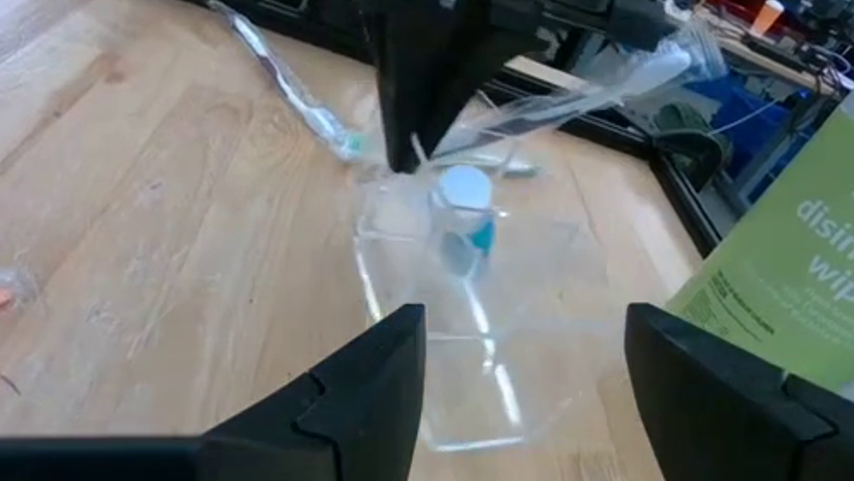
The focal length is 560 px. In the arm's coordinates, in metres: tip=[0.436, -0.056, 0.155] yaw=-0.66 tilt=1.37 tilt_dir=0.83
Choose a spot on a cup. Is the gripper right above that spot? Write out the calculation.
Cup: at (444, 339)
Where the gripper would land: below the picture
Offset right in the picture ~ 0.030 m
Offset up in the picture ~ 0.141 m
Picture right, in the arm's axes = (cos(yaw), sin(yaw)) = (cos(-0.66), sin(-0.66)) = (0.790, -0.613)
Picture up, in the arm's axes = (-sin(yaw), cos(yaw)) = (0.613, 0.790)
Move = offset right * picture right + offset up * picture up = 0.030 * (0.790, -0.613) + 0.141 * (0.613, 0.790) = (0.110, 0.093) m
New position = tip + move = (0.436, -0.056) + (0.110, 0.093) = (0.546, 0.037) m
Distance to move = sqrt(0.110**2 + 0.093**2) = 0.144 m
Lined up (within 0.02 m)? 0.144 >= 0.02, so no
